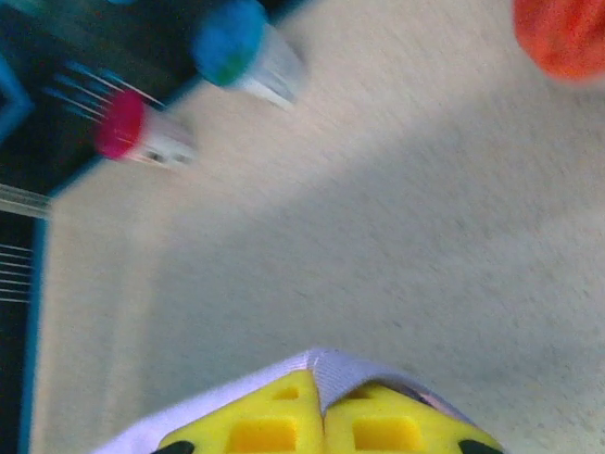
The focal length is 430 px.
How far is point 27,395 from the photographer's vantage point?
79.0cm

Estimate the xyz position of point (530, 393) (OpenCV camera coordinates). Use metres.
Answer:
(0.165, 0.120, 0.296)

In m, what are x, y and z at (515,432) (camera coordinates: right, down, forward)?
(0.154, 0.149, 0.296)

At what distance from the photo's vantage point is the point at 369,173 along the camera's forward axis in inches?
16.76

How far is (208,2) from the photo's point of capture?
22.32 inches

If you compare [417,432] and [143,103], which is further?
[143,103]

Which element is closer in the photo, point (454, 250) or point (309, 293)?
point (454, 250)

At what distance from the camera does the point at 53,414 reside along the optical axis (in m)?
0.701

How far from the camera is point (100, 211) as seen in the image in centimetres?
76.0

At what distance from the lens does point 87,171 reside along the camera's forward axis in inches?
32.78

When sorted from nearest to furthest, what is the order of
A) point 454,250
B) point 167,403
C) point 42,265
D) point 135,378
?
point 454,250 → point 167,403 → point 135,378 → point 42,265

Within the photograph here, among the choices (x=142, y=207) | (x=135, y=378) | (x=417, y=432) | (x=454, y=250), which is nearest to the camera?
(x=417, y=432)

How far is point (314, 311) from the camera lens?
429 mm

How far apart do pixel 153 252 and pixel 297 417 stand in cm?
59.9

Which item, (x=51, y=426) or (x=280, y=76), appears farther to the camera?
(x=51, y=426)

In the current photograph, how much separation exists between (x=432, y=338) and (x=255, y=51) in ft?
1.057

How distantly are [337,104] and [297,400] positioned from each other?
1.420 feet

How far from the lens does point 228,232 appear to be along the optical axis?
0.536m

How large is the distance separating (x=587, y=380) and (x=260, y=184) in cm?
37.9

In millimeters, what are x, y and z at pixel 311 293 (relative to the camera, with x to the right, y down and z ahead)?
(9, 69, 436)

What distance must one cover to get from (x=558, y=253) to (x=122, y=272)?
596 millimetres

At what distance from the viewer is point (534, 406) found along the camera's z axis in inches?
11.49

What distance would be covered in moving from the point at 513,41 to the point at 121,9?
0.479 metres
